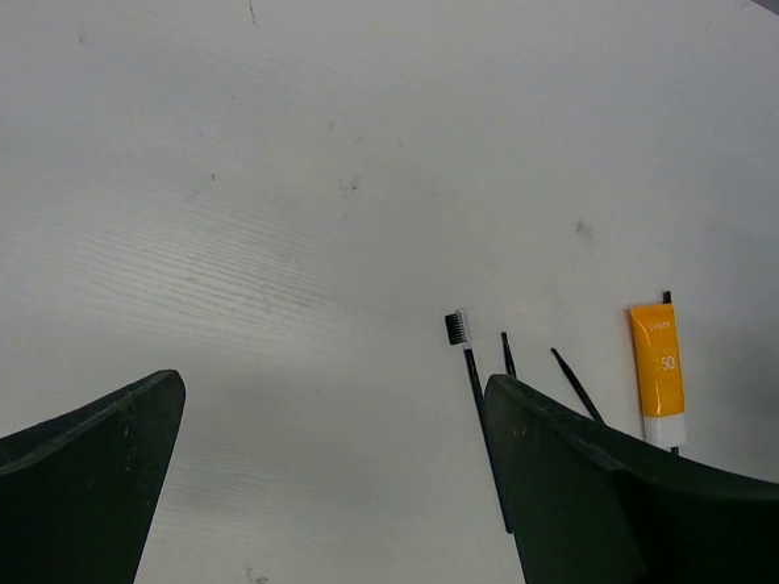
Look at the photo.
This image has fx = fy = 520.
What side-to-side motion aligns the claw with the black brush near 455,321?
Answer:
79 mm to the right
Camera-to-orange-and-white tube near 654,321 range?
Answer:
411 mm
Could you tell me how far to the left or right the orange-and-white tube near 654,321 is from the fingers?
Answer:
248 mm to the right
